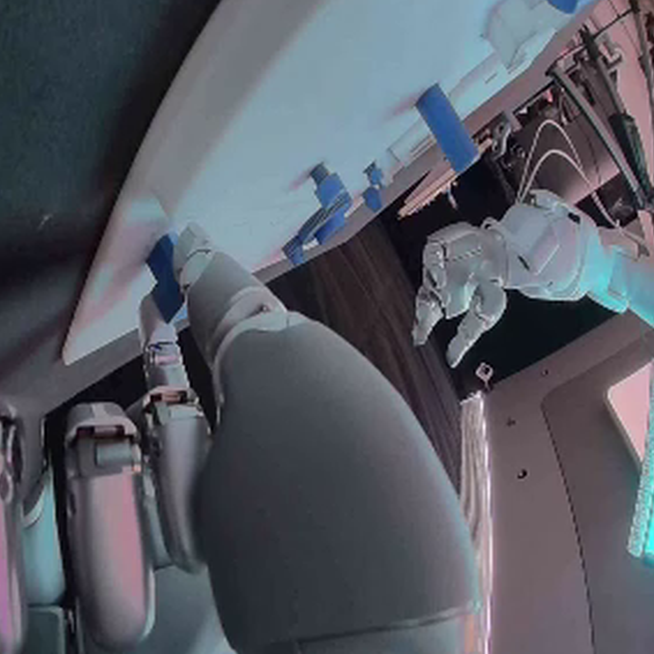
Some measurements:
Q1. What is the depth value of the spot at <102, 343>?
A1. Looks like 166 mm.

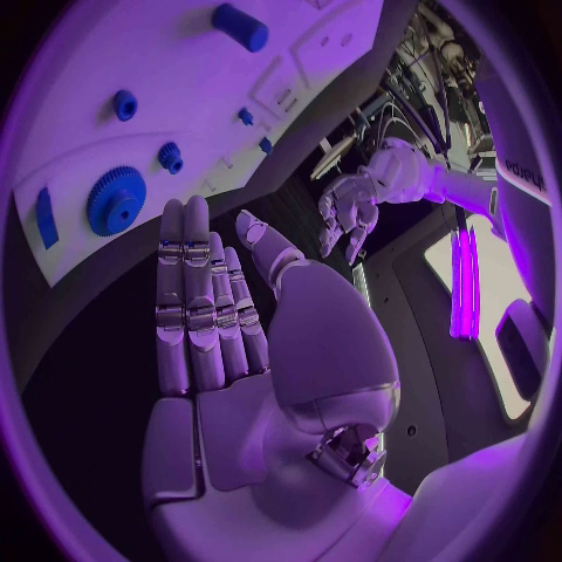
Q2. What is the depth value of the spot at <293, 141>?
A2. Looks like 372 mm.

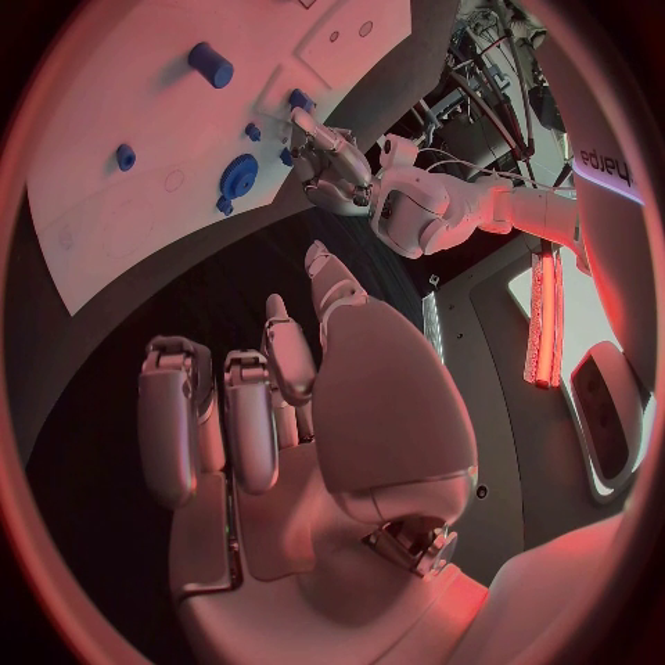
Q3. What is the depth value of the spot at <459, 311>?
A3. Looks like 2132 mm.

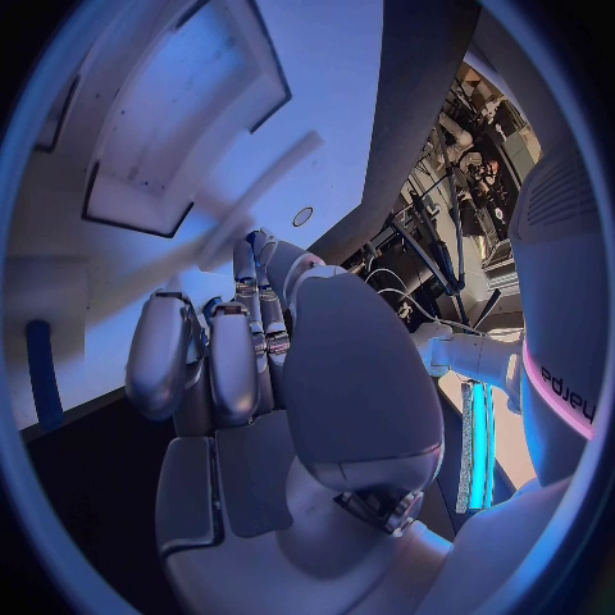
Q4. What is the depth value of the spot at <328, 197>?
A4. Looks like 162 mm.

